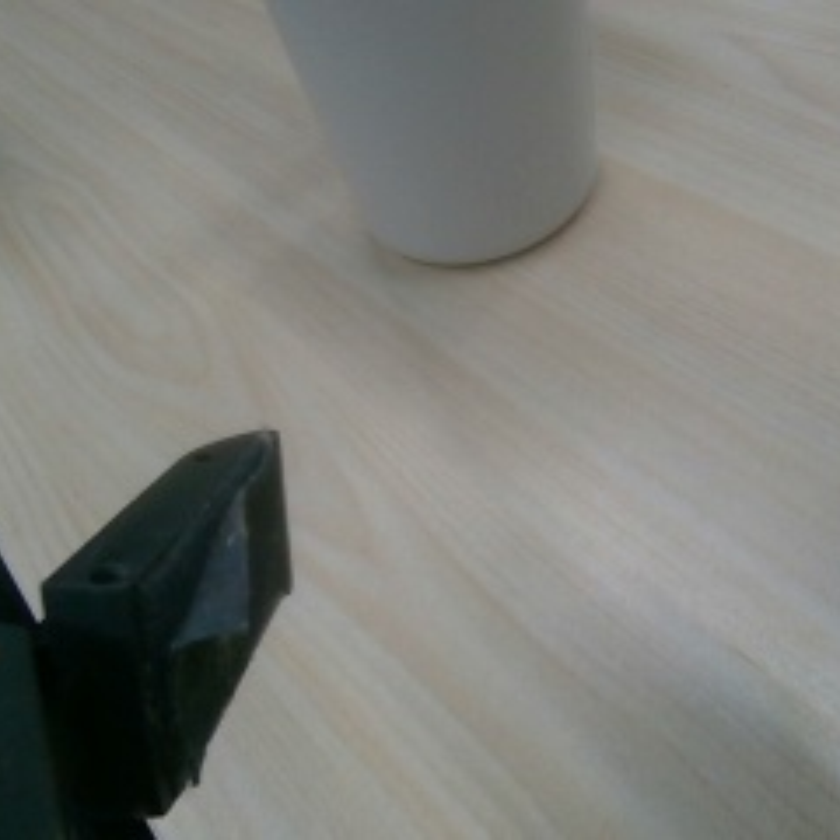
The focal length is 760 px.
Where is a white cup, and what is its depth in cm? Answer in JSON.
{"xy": [446, 82], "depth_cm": 15.9}
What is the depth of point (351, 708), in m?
0.145
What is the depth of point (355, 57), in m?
0.158
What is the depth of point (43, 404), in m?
0.211
